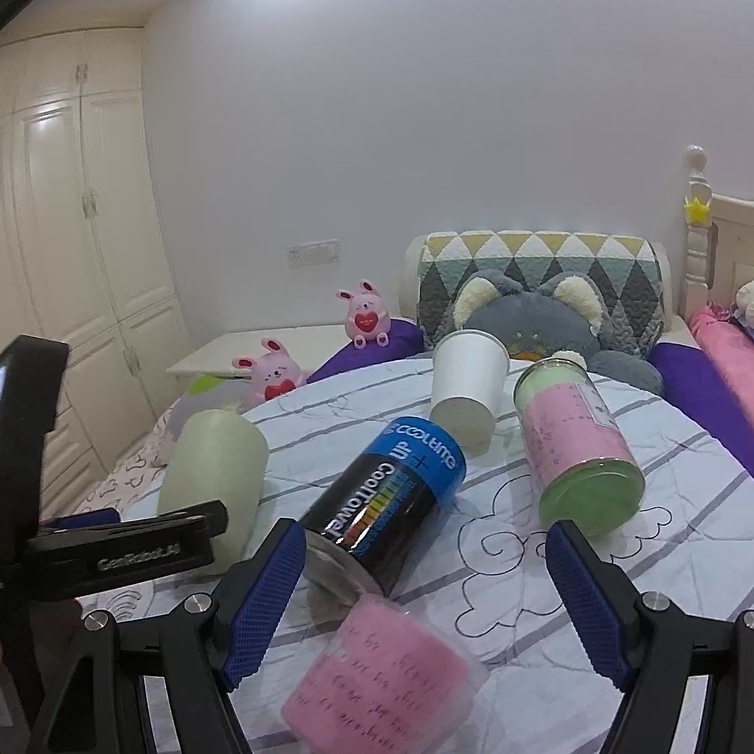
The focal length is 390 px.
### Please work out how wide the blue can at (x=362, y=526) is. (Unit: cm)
About 5.2 centimeters.

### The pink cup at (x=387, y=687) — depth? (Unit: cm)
About 11.6 centimeters.

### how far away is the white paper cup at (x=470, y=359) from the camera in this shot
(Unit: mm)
About 323 millimeters.

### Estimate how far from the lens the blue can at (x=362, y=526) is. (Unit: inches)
About 7.2 inches.

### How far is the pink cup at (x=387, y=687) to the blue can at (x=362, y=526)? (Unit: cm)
About 8.3 centimeters.

